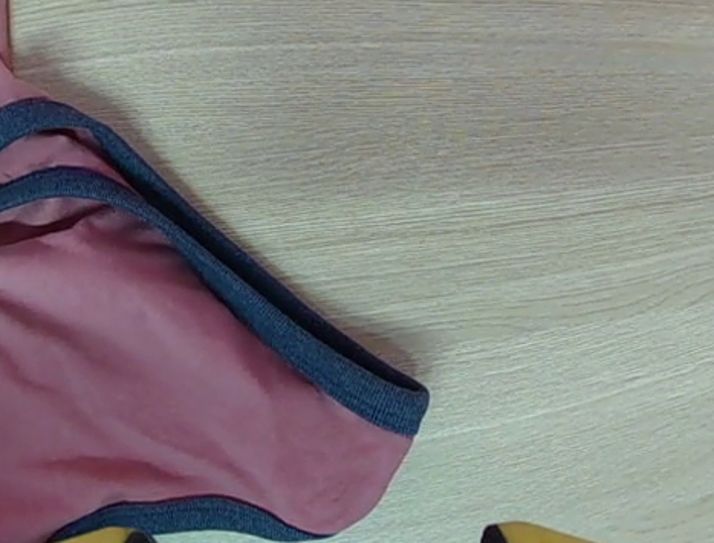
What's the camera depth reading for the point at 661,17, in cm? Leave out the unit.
28.5
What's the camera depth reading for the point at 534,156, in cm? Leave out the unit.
27.3
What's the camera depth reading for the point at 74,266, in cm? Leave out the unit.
25.5
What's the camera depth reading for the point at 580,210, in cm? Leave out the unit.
27.3
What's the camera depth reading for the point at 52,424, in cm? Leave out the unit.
25.0
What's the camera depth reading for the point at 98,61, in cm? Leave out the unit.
26.3
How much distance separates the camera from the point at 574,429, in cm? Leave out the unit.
26.6
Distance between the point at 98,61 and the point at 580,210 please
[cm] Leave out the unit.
22.6
